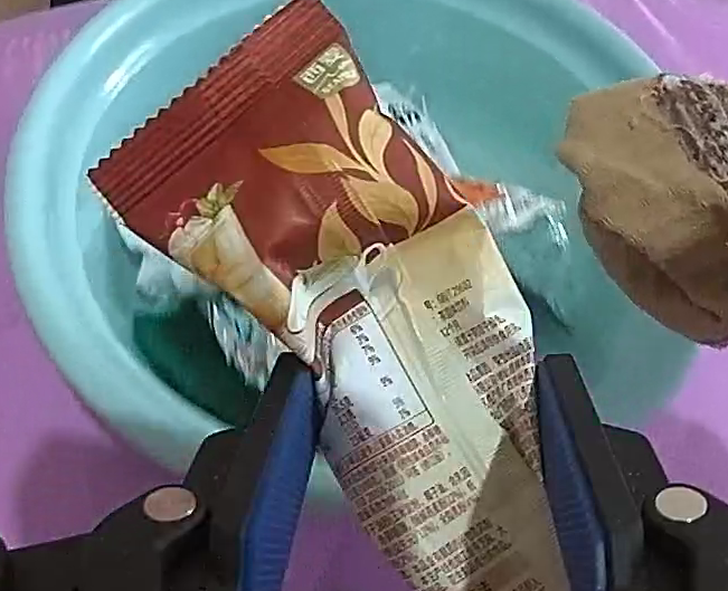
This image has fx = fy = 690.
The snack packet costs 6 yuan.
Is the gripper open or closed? The gripper is open, with its jaws apart on either side of the packet.
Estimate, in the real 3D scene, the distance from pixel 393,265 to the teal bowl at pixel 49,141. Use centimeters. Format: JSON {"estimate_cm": 16.9}
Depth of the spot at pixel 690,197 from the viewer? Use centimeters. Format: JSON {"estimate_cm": 13.1}
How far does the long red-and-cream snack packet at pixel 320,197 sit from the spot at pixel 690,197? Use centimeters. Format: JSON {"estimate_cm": 7.7}
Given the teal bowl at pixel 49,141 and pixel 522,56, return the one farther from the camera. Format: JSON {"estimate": "pixel 522,56"}
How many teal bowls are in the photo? One
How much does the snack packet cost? 6 yuan
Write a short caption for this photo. A red and cream snack packet between gripper jaws, over a teal bowl on a purple surface.
